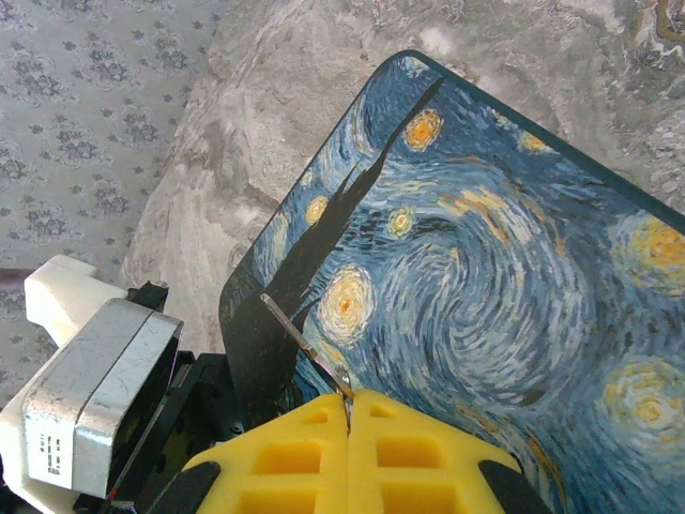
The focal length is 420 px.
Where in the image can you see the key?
(302, 341)

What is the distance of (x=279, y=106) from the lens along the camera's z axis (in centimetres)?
36.1

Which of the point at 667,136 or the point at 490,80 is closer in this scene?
the point at 667,136

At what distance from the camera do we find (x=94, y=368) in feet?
0.350

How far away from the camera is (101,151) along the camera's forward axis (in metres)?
0.589

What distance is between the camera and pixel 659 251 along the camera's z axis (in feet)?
0.228

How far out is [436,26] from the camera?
243mm

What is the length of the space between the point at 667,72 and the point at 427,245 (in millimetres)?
119

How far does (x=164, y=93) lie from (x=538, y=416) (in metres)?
0.677

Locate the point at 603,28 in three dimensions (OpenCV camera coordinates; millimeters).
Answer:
(105, -93, 168)

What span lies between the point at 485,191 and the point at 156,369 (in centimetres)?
10.2

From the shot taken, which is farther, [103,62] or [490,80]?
[103,62]

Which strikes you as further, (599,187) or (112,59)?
(112,59)

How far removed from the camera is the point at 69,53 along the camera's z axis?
53.8 cm

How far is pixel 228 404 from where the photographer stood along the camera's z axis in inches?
7.07

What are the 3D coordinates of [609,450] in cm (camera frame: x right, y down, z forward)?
(4.3, 3.1, 6.7)

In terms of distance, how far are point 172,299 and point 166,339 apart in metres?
0.322

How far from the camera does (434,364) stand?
0.312 ft
